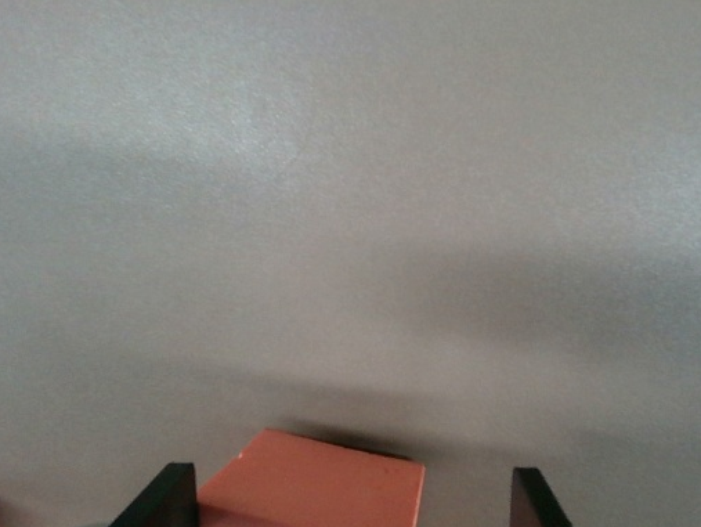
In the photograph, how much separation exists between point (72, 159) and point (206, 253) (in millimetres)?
58

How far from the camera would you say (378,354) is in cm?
19.3

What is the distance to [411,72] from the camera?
0.180 meters

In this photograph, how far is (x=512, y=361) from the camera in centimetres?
18.7

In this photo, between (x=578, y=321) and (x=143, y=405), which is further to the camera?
(x=143, y=405)

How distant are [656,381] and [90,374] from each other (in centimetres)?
20.9

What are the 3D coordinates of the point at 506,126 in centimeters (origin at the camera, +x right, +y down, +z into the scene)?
(5.2, -4.6, 17.8)

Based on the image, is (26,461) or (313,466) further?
(26,461)

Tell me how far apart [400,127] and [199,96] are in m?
0.070

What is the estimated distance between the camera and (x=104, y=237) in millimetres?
201

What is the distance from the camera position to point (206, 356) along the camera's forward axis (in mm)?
201

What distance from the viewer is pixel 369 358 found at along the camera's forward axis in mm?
193

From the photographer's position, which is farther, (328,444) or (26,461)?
(26,461)

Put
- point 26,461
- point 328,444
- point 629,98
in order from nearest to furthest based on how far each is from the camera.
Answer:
point 629,98
point 328,444
point 26,461

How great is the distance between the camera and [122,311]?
0.204m

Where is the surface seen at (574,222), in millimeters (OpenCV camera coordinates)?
(76, -14, 178)

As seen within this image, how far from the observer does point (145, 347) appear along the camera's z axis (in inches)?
8.03

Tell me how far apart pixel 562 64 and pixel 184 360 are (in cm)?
16.8

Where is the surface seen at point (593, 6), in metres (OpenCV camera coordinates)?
(0.078, -0.082, 0.170)

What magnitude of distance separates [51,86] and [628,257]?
0.684ft

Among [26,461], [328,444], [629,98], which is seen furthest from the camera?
[26,461]

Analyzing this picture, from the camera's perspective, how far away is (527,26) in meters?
0.174

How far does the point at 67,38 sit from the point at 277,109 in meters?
0.077
